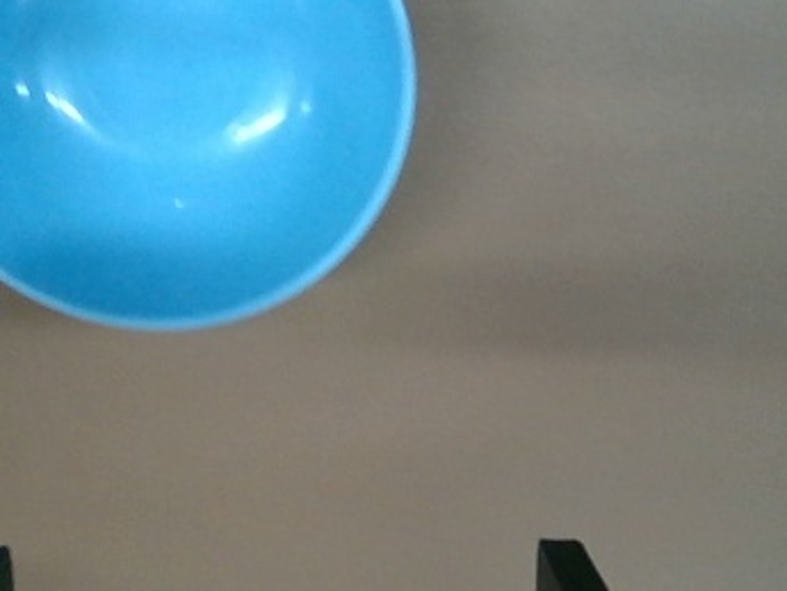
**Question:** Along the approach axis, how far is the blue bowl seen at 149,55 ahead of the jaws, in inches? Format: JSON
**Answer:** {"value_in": 4.4}

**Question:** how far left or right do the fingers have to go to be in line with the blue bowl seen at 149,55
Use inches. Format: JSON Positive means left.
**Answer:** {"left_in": 1.8}

